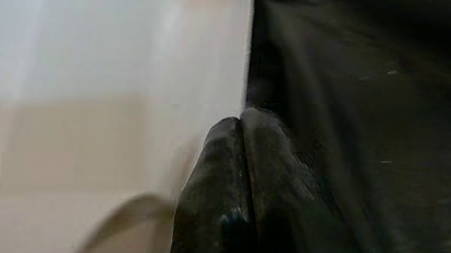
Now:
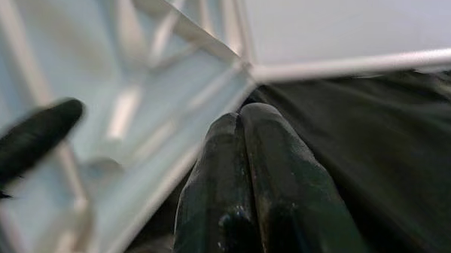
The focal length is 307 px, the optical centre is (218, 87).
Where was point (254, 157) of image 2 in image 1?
on the gripper
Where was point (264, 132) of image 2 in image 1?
on the gripper
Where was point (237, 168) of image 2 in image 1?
on the gripper
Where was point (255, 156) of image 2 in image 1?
on the gripper
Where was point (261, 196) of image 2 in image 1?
on the gripper
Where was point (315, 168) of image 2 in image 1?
on the gripper
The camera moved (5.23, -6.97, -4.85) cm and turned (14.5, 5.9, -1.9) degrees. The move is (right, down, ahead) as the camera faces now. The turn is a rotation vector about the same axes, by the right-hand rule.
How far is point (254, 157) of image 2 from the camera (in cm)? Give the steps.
In image 1: it moves with the camera, so can't triangulate
Estimated depth ≈ 6.9 cm
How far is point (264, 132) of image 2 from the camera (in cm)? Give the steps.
In image 1: it moves with the camera, so can't triangulate
Estimated depth ≈ 7.2 cm
